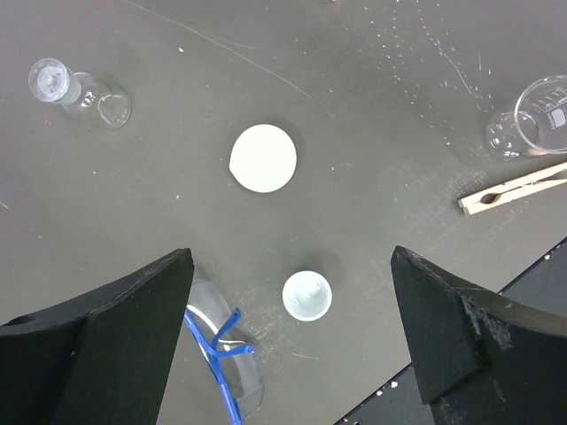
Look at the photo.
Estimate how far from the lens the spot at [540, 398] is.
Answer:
6.1 centimetres
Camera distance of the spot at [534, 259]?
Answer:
31.6 centimetres
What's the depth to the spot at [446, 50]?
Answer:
32.8 centimetres
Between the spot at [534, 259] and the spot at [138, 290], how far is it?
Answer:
34.8 centimetres
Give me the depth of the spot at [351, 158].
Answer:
34.5 centimetres
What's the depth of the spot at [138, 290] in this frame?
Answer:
9.9 centimetres
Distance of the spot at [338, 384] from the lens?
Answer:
34.8 centimetres
